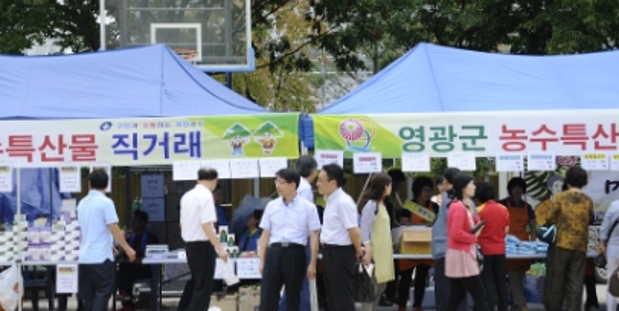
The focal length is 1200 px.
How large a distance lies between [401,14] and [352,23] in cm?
144

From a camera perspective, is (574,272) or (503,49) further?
(503,49)

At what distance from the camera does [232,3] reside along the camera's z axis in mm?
19626

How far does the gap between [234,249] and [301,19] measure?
2391 centimetres

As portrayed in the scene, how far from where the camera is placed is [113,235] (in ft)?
39.8

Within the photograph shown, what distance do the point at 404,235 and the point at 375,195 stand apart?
186 centimetres

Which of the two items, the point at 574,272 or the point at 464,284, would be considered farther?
the point at 574,272

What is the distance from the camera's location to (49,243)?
13235 mm

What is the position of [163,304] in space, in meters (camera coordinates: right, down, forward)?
(-2.04, 2.09, 16.85)

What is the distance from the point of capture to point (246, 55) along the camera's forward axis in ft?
63.9

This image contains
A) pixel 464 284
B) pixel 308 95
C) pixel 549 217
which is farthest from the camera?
pixel 308 95

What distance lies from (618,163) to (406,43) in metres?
15.9

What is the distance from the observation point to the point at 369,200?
12.4m

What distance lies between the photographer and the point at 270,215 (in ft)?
34.1

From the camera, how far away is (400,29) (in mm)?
28891

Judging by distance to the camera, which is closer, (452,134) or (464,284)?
(464,284)

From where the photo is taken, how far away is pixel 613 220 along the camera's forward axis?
13404 millimetres

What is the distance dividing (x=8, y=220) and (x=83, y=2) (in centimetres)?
995

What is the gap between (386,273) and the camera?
494 inches

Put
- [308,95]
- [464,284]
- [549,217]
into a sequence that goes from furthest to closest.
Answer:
1. [308,95]
2. [549,217]
3. [464,284]

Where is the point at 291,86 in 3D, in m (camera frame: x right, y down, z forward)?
(-0.55, -2.16, 37.42)

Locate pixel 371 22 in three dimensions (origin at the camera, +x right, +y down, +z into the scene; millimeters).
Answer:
(1445, -3124, 28158)

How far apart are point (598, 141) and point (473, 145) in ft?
4.74
